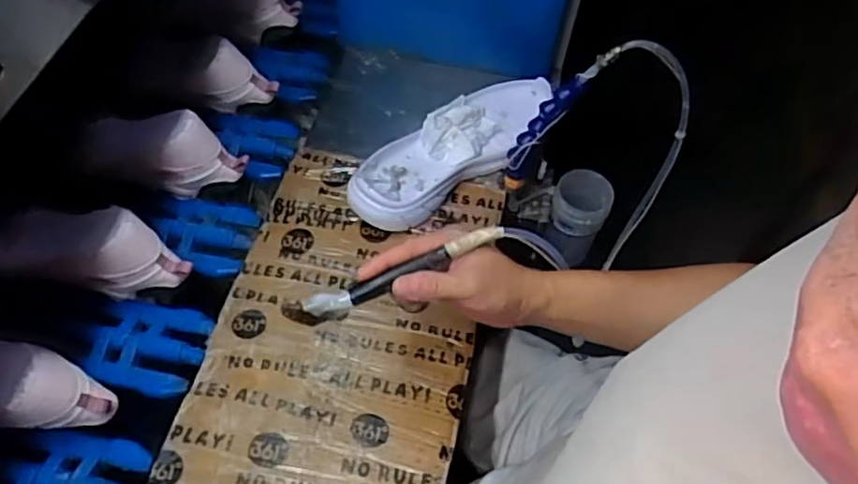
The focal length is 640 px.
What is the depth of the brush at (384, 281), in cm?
50.3
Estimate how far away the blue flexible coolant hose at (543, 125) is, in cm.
69.1
